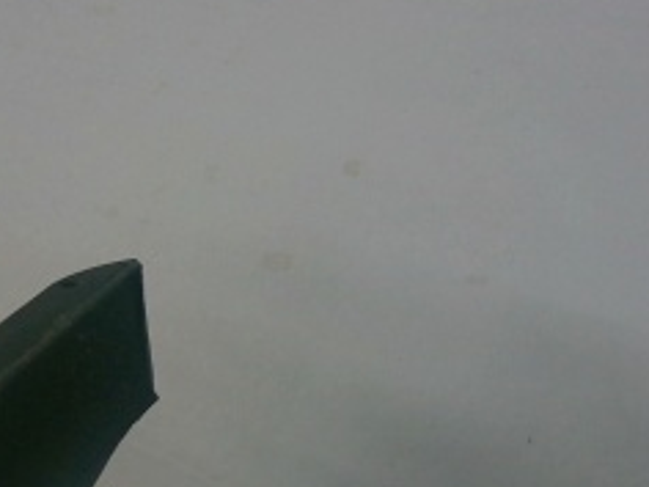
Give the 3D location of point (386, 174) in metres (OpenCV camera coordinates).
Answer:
(0.021, -0.022, 0.195)

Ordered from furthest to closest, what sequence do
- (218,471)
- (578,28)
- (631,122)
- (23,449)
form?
(578,28)
(631,122)
(218,471)
(23,449)

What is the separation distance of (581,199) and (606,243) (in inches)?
0.69

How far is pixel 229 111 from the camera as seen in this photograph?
22.6cm

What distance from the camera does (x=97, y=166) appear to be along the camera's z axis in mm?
217

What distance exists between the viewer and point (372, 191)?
19.1 centimetres

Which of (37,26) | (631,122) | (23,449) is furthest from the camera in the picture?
(37,26)

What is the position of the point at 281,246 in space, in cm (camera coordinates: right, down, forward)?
(-1.2, 0.1, 18.3)

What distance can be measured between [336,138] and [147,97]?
81 mm

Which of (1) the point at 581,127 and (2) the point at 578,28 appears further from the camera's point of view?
(2) the point at 578,28

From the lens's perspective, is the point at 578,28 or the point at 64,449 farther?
the point at 578,28

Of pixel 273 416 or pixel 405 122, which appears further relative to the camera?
pixel 405 122

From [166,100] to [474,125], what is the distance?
11.7 cm

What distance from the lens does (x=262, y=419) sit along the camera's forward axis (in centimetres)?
15.0

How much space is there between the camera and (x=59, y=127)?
0.765 feet

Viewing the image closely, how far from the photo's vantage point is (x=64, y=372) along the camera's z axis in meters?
0.072

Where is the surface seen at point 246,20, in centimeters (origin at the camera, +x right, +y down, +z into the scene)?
(-3.3, -9.7, 26.3)

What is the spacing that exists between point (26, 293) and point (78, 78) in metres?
0.107

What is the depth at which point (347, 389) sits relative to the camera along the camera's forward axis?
15.2 cm

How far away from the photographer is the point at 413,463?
13.8cm

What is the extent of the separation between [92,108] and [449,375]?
0.173 metres

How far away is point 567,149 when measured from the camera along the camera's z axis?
0.191 m

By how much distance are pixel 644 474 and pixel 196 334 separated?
117 millimetres
